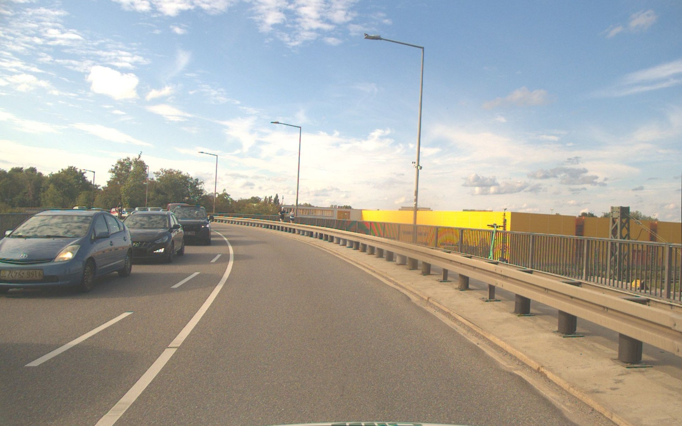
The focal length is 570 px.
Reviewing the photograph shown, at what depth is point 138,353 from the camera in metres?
6.12

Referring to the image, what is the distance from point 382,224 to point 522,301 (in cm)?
2127

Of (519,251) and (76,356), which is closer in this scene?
(76,356)

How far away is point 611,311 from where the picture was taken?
17.9 ft

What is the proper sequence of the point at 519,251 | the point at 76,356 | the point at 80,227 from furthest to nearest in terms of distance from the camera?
the point at 519,251
the point at 80,227
the point at 76,356

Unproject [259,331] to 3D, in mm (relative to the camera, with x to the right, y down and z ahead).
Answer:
(-1094, 1467, 7216)

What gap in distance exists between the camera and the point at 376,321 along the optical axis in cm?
806

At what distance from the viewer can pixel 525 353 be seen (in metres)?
6.07

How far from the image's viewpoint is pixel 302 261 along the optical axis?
705 inches

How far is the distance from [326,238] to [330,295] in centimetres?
1852

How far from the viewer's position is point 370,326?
7.60m

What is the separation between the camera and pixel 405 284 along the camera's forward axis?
12011mm

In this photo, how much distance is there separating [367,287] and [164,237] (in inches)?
299

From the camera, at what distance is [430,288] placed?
10.9 metres

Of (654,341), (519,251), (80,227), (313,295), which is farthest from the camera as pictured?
(519,251)

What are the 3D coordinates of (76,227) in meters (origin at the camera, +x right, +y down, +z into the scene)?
(-6.25, 0.40, 13.25)

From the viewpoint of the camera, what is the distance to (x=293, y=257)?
63.4 feet

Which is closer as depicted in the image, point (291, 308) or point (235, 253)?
point (291, 308)

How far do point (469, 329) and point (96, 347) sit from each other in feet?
15.0

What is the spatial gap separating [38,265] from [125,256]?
3.07 m

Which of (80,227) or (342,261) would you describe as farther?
(342,261)

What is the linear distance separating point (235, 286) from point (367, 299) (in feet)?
10.1

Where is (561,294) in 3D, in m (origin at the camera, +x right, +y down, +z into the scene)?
(2.42, 0.92, 6.47)
